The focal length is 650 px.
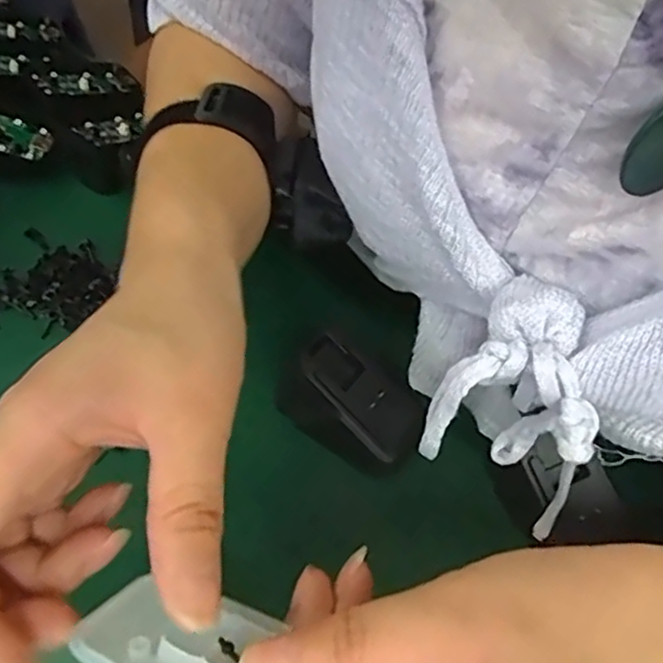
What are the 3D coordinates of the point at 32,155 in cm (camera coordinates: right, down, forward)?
(-18.3, -10.7, 39.9)

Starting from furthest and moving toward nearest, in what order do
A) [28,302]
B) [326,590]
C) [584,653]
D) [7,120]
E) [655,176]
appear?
[7,120], [28,302], [326,590], [655,176], [584,653]

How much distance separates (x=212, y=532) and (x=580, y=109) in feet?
0.49

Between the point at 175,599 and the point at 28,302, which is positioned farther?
the point at 28,302

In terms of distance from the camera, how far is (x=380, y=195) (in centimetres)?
22.5

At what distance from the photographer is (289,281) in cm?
32.8

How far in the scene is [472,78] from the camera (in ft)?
0.61

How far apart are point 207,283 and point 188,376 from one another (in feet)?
0.11

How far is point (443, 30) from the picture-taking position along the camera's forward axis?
0.19 metres

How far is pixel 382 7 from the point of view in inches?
7.41

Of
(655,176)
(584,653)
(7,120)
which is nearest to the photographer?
(584,653)

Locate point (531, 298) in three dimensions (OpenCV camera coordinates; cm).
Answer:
(5.8, -1.0, 18.7)

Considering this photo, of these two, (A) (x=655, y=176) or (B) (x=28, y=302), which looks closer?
(A) (x=655, y=176)

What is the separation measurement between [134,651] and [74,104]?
348mm

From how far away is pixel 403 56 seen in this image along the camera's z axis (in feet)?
0.62

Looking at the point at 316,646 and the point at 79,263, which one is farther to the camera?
the point at 79,263

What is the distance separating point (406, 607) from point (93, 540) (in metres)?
0.10

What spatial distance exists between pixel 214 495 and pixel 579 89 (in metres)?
0.15

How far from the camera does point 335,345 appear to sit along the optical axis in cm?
30.2

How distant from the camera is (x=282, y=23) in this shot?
11.72 inches

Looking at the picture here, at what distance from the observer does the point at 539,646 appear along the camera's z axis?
5.91 inches

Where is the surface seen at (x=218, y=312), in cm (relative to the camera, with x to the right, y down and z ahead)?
(-3.6, -0.6, 20.6)

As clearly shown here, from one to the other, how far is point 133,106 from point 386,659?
37.7 centimetres
